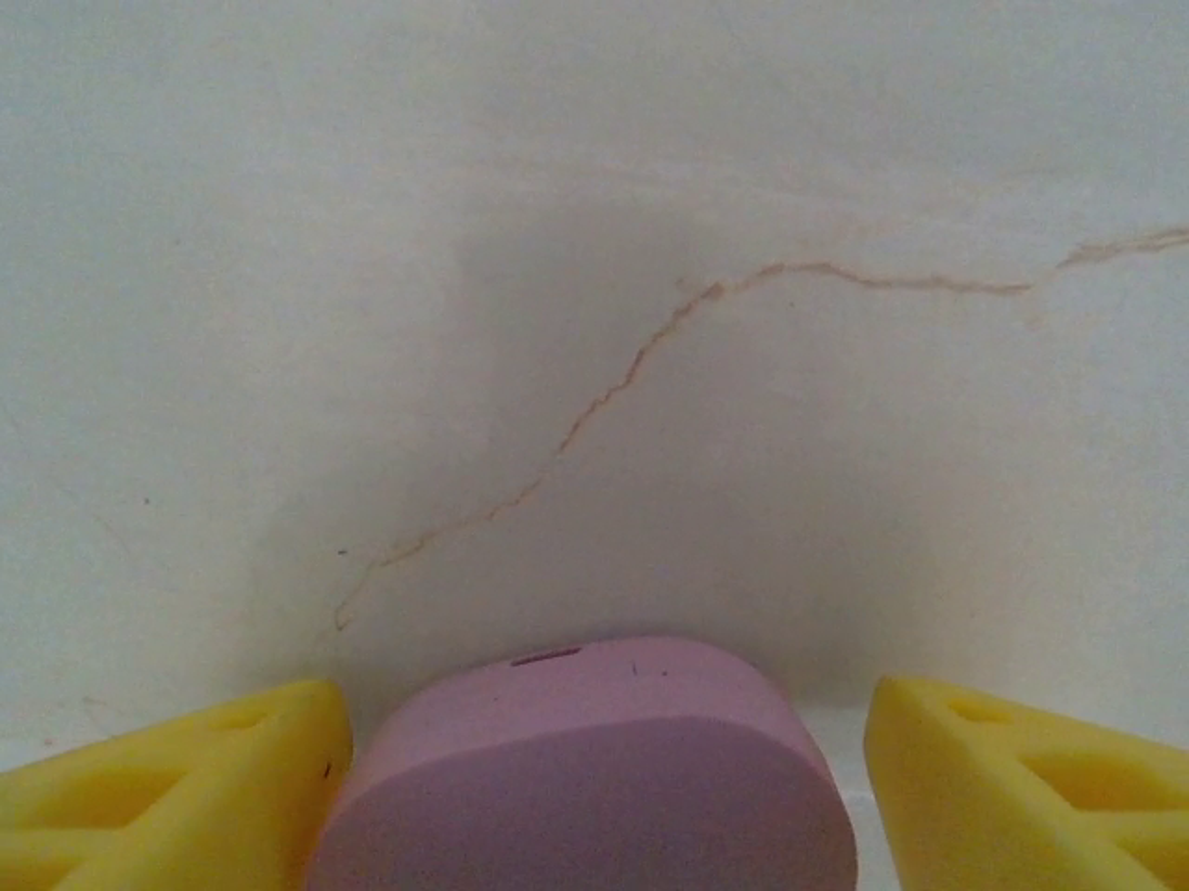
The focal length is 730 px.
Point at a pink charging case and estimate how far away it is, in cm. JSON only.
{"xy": [586, 771], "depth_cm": 7.2}
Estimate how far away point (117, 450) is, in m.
0.089
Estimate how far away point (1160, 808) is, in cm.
6.4
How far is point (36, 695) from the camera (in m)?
0.095
